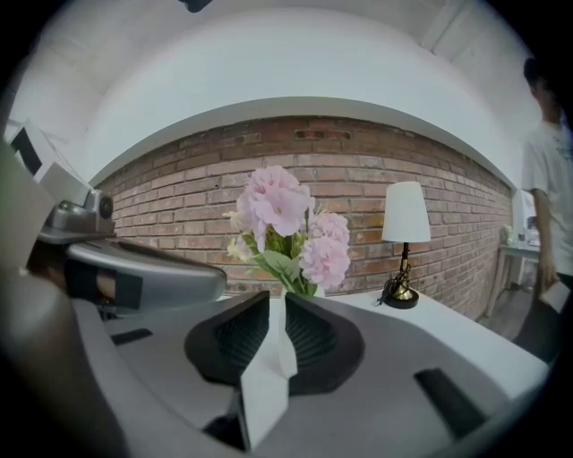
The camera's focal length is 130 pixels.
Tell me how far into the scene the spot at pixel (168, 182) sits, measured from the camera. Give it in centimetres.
49.9 cm.

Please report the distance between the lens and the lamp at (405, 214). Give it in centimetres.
29.9 cm.

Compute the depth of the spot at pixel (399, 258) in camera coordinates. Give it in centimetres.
44.2 cm.

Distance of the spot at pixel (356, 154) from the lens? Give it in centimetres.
44.8 cm.

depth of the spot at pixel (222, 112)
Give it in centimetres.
36.1 cm.

